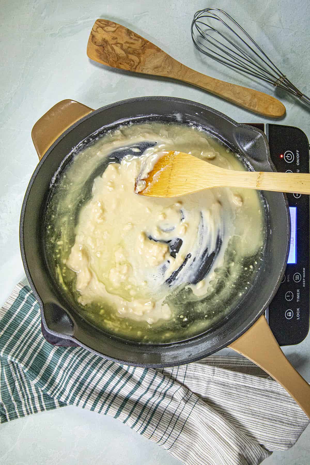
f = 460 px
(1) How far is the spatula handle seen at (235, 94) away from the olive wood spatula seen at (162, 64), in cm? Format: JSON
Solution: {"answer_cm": 11.2}
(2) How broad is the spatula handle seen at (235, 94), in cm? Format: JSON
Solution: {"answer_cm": 2.5}
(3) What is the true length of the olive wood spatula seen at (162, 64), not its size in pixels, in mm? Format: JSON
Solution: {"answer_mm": 292}
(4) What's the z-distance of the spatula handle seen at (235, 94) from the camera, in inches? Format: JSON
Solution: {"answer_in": 25.8}
